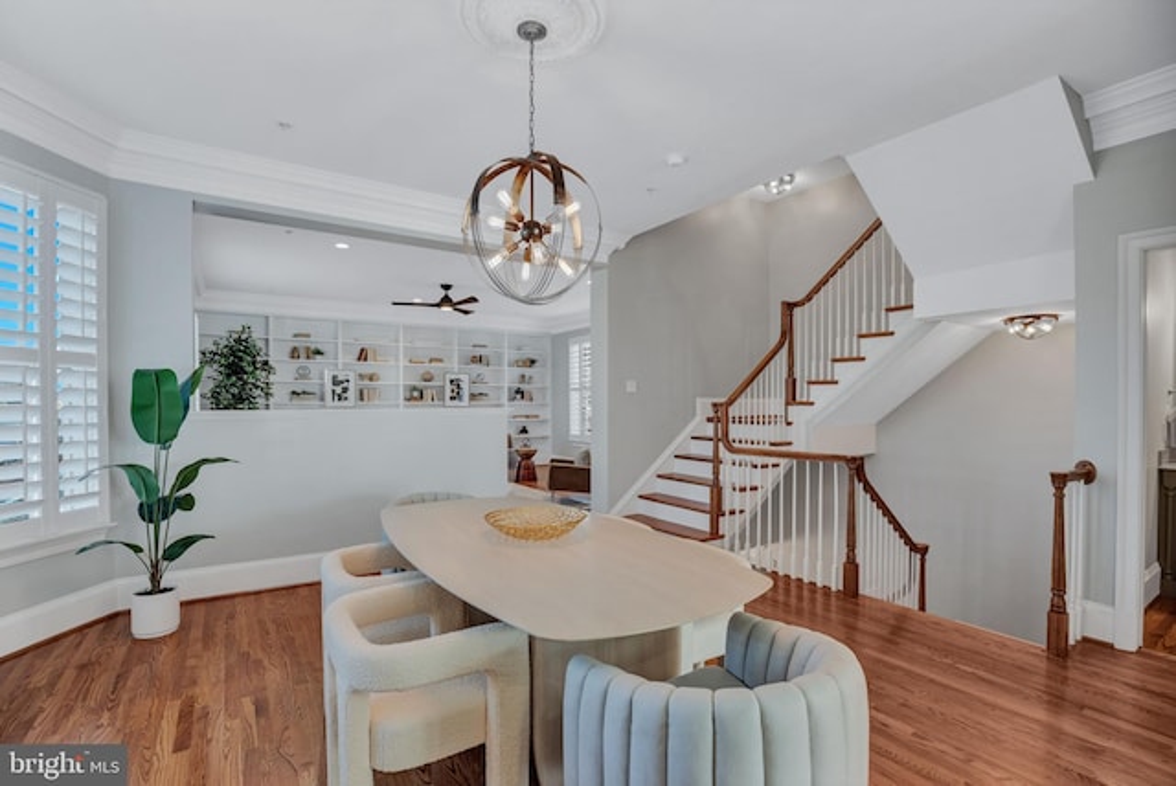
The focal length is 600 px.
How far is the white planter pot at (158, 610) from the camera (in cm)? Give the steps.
Opposite edges: (162, 587), (162, 637)
True span ≈ 26.8 cm
Span in pixels = 637 − 587 = 50 px
Distance = focal length × true span ÷ span in pixels = 600 × 26.8 ÷ 50 = 321.6 cm
